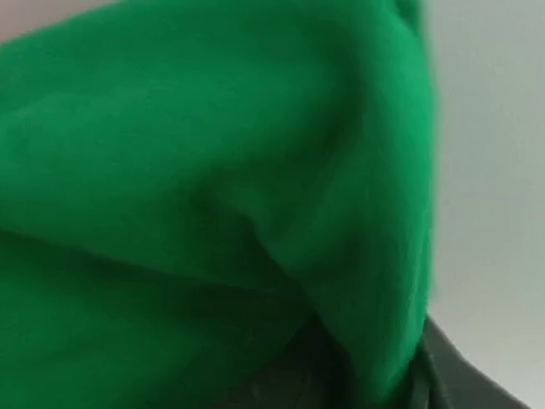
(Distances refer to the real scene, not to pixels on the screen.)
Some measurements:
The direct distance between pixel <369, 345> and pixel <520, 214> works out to 0.08 metres.
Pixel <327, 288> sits 0.13 metres from the camera.
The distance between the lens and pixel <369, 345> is 0.11 metres.
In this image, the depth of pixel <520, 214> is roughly 0.17 metres.
